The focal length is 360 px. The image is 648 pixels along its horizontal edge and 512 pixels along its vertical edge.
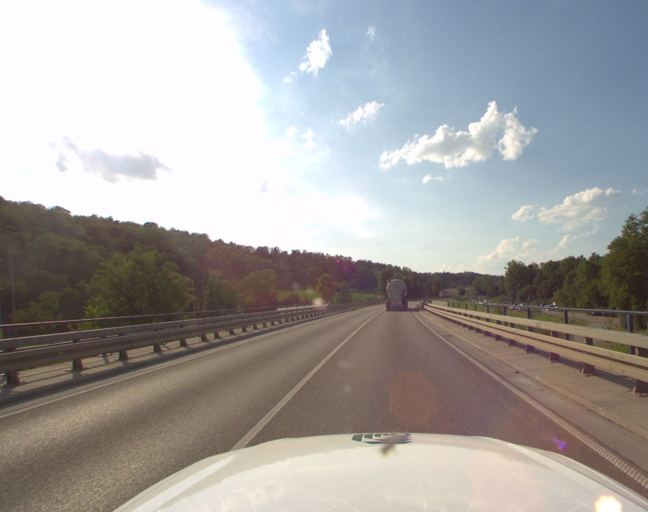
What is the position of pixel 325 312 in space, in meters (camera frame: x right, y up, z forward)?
(0.26, -5.46, 35.23)

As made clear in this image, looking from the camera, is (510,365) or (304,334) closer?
(510,365)

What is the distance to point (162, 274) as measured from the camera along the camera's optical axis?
1634 inches

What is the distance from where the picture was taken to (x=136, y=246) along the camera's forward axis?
4170cm

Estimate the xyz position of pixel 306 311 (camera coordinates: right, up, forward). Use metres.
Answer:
(-1.17, -4.12, 27.25)

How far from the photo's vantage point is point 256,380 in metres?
7.01

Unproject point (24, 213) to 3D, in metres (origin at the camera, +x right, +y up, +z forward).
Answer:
(-29.48, 3.79, 41.89)

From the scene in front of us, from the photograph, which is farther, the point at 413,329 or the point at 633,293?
the point at 633,293

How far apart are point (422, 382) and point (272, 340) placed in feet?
28.3

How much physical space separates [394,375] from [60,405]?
17.4 feet

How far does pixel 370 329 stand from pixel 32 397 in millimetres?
13423

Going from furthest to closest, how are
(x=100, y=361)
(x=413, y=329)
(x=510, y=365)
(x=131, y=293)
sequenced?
(x=131, y=293), (x=413, y=329), (x=100, y=361), (x=510, y=365)

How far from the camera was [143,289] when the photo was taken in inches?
1555

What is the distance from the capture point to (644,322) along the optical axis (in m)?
49.2

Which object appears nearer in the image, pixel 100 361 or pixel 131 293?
pixel 100 361

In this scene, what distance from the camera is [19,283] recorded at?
40.5 m

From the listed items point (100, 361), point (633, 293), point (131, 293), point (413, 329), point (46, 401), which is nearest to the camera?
point (46, 401)

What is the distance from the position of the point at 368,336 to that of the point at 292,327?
6.87 meters

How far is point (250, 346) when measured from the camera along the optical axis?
1222cm

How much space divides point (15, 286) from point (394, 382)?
150 feet

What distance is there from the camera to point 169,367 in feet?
28.8

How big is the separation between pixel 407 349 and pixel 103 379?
24.1 feet

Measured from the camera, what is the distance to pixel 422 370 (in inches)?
288
